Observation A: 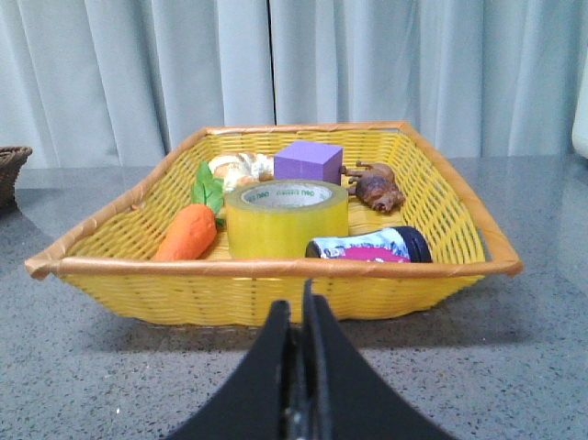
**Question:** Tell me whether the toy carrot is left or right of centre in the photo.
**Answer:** left

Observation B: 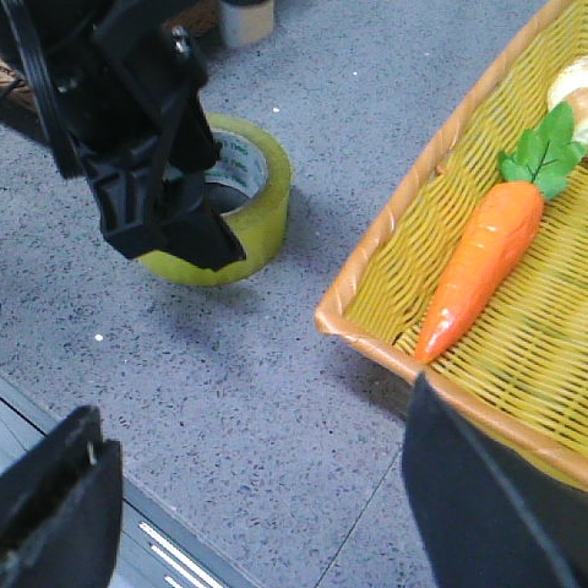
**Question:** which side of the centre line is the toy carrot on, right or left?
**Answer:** right

